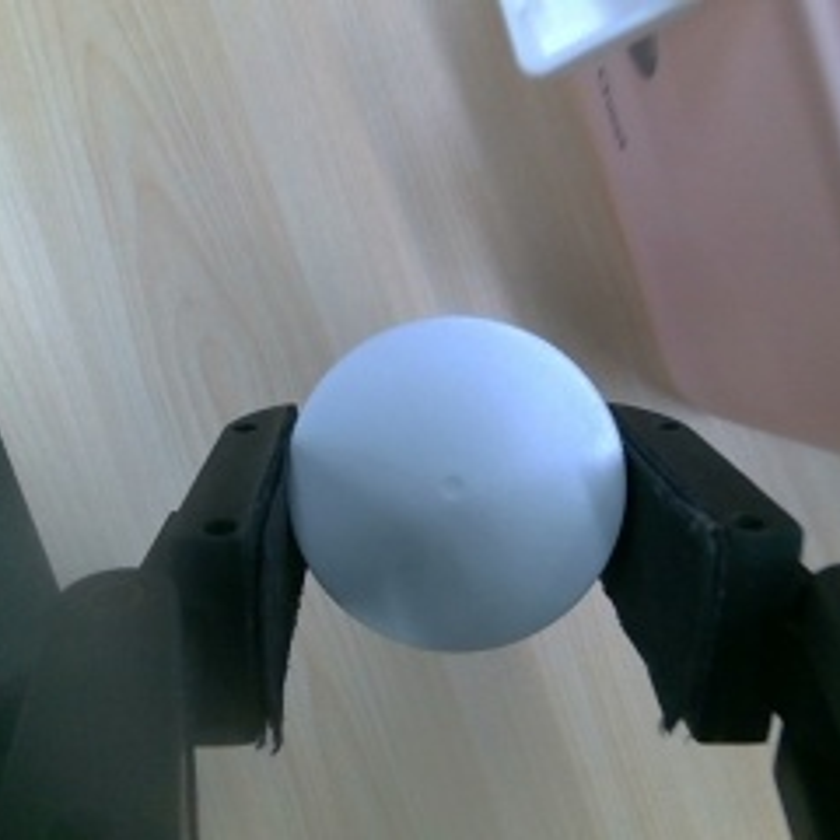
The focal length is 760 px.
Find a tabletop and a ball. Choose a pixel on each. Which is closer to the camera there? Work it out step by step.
Tabletop: at (166, 211), depth ≈ 22.7 cm
Ball: at (453, 505), depth ≈ 7.8 cm
Depths: 7.8 < 22.7
Closer to the camera: ball
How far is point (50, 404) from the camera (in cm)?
23.5
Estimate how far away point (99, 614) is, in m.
0.07
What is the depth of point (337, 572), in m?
0.08
